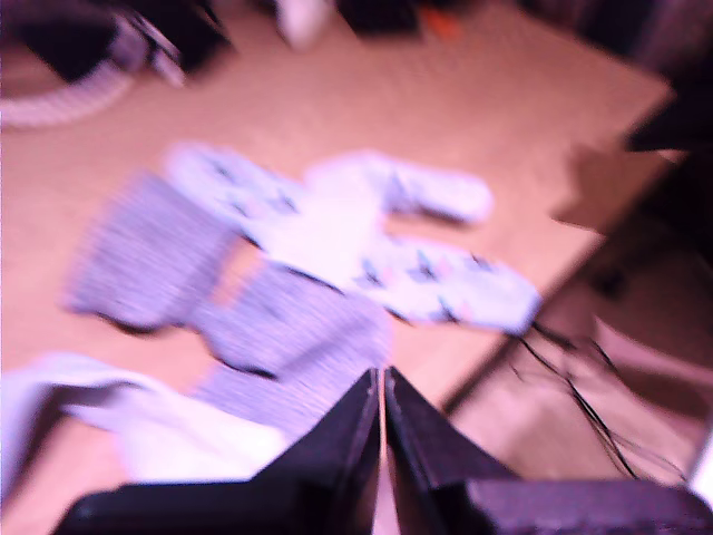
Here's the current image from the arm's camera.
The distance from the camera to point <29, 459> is 26 centimeters.
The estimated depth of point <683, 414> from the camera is 133 centimeters.
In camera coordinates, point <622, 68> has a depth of 69 centimeters.
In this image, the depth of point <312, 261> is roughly 38 centimeters.
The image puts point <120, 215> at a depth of 34 centimeters.
